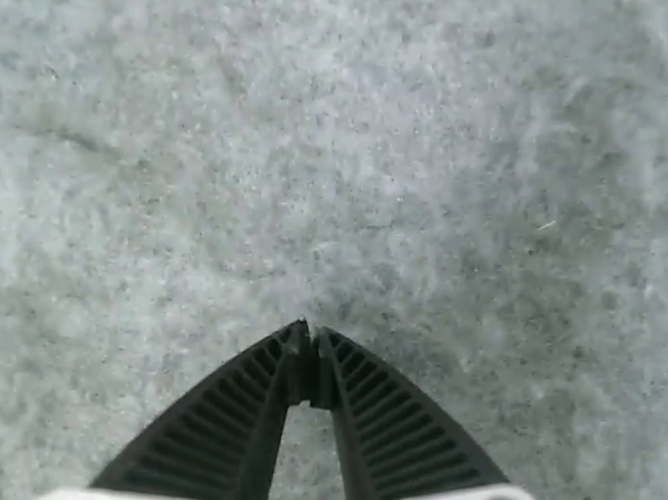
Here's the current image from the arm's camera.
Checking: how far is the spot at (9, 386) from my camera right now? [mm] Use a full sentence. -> In camera coordinates, the spot at (9, 386) has a depth of 135mm.
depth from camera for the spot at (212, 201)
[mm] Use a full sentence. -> The distance between the lens and the spot at (212, 201) is 140mm.
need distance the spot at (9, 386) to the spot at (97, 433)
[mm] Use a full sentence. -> The estimated distance from the spot at (97, 433) to the spot at (9, 386) is 26mm.
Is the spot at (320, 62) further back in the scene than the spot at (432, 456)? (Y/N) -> Y
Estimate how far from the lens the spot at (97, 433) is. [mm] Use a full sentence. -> Along the camera's viewing axis, the spot at (97, 433) is 134mm out.
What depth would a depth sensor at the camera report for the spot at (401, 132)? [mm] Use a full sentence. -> Measured from the camera, the spot at (401, 132) is 143mm away.
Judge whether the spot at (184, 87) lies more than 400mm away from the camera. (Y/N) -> N
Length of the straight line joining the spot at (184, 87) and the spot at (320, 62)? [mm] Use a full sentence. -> The segment joining the spot at (184, 87) and the spot at (320, 62) has a length of 38mm.
